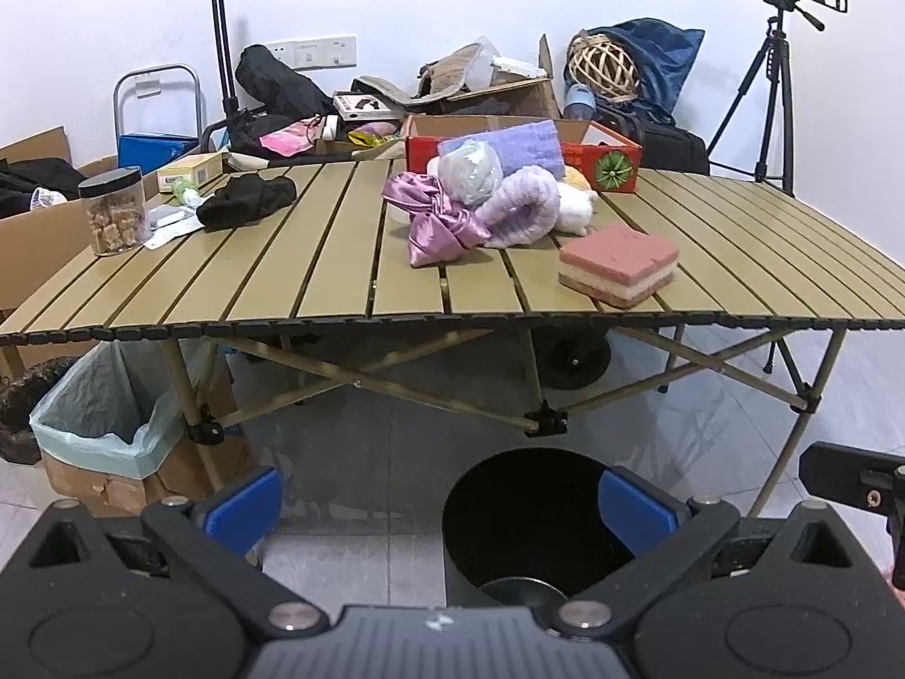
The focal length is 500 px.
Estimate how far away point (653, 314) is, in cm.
38.1
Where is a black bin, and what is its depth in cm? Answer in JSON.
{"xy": [524, 535], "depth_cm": 61.7}
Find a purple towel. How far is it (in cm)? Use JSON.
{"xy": [532, 144], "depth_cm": 51.0}
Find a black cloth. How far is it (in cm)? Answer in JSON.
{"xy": [246, 198], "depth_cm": 54.5}
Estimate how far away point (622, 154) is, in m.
0.64
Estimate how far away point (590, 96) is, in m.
0.96
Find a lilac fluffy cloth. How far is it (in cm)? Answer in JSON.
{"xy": [520, 213], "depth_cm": 46.6}
